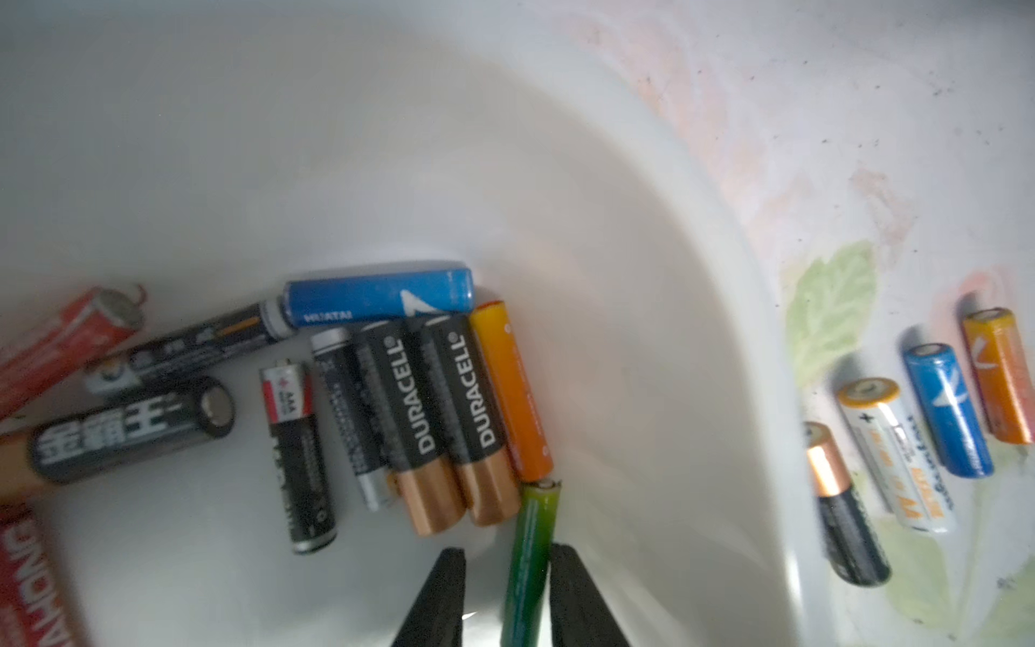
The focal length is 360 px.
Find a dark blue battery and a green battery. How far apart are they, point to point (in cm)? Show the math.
Dark blue battery: at (321, 302), depth: about 8.4 cm
Green battery: at (540, 495), depth: about 9.0 cm
Gap across the image: about 6.8 cm
Depth gap = 9.0 - 8.4 = 0.6 cm
Straight-line distance = sqrt(gap across the image^2 + depth gap^2) = sqrt(6.8^2 + 0.6^2) = 6.8 cm
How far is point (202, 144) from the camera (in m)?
0.082
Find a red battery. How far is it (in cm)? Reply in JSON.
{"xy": [102, 317], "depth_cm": 7.4}
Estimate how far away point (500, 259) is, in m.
0.094
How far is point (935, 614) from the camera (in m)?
0.123
